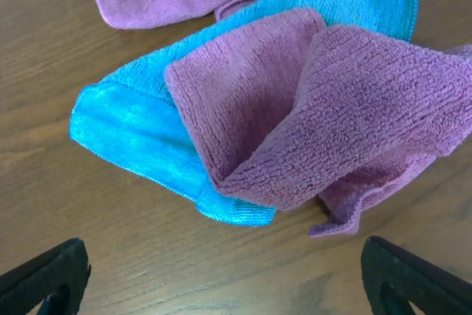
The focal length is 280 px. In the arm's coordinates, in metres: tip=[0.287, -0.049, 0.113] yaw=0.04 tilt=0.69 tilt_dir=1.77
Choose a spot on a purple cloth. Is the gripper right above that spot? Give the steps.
Purple cloth: at (128, 14)
Going straight down, the gripper lands at: (242, 243)
Offset right in the image ≈ -0.096 m
Offset up in the image ≈ 0.194 m
Image right, in the arm's axes = (cos(yaw), sin(yaw)) = (cos(0.04), sin(0.04)) = (0.999, 0.040)
Image up, in the arm's axes = (-sin(yaw), cos(yaw)) = (-0.040, 0.999)
Move = offset right * image right + offset up * image up = -0.096 * (0.999, 0.040) + 0.194 * (-0.040, 0.999) = (-0.104, 0.190) m
Goal = tip + move = (0.287, -0.049) + (-0.104, 0.190) = (0.183, 0.141) m
Length of the move = sqrt((-0.104)^2 + 0.190^2) = 0.217 m
Lined up (within 0.02 m)? 0.217 >= 0.02, so no
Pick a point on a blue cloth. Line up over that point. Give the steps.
Blue cloth: at (127, 126)
Going straight down, the gripper lands at: (242, 243)
Offset right in the image ≈ -0.096 m
Offset up in the image ≈ 0.095 m
Image right, in the arm's axes = (cos(yaw), sin(yaw)) = (cos(0.04), sin(0.04)) = (0.999, 0.040)
Image up, in the arm's axes = (-sin(yaw), cos(yaw)) = (-0.040, 0.999)
Move = offset right * image right + offset up * image up = -0.096 * (0.999, 0.040) + 0.095 * (-0.040, 0.999) = (-0.100, 0.091) m
Goal = tip + move = (0.287, -0.049) + (-0.100, 0.091) = (0.187, 0.042) m
Length of the move = sqrt((-0.100)^2 + 0.091^2) = 0.135 m
Lined up before moving (within 0.02 m)? 0.135 >= 0.02, so no
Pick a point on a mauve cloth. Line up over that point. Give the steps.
Mauve cloth: at (324, 117)
Going straight down, the gripper lands at: (242, 243)
Offset right in the image ≈ 0.048 m
Offset up in the image ≈ 0.066 m
Image right, in the arm's axes = (cos(yaw), sin(yaw)) = (cos(0.04), sin(0.04)) = (0.999, 0.040)
Image up, in the arm's axes = (-sin(yaw), cos(yaw)) = (-0.040, 0.999)
Move = offset right * image right + offset up * image up = 0.048 * (0.999, 0.040) + 0.066 * (-0.040, 0.999) = (0.045, 0.068) m
Goal = tip + move = (0.287, -0.049) + (0.045, 0.068) = (0.332, 0.019) m
Length of the move = sqrt(0.045^2 + 0.068^2) = 0.082 m
Lined up before moving (within 0.02 m)? 0.082 >= 0.02, so no
